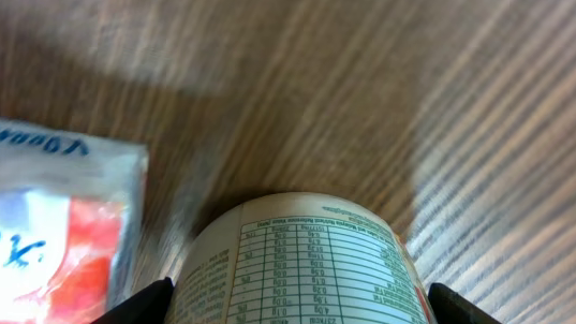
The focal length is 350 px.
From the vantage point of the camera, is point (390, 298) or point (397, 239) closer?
point (390, 298)

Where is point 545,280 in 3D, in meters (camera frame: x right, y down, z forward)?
(0.087, 0.040, 0.113)

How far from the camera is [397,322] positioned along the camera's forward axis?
2.48 inches

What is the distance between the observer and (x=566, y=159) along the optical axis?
0.09 metres

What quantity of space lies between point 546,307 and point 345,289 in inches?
4.07

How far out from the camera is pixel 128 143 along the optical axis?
0.282ft

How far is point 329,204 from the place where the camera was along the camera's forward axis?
0.285 ft

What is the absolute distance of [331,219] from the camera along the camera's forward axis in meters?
0.08

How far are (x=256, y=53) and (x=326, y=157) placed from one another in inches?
1.20

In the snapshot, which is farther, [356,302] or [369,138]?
[369,138]

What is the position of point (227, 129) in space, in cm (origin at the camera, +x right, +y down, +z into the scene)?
(-1.4, -0.8, 8.5)

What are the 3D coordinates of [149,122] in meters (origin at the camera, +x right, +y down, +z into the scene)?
(-0.033, -0.009, 0.084)

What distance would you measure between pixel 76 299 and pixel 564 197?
127mm

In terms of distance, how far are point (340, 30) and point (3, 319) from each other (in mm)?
92

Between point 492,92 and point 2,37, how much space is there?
10.7 centimetres

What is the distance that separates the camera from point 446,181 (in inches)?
3.64

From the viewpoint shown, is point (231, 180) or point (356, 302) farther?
point (231, 180)

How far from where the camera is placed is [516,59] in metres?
0.08

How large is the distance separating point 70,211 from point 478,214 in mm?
102

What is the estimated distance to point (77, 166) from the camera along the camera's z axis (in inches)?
2.91

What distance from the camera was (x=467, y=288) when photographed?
0.375 ft
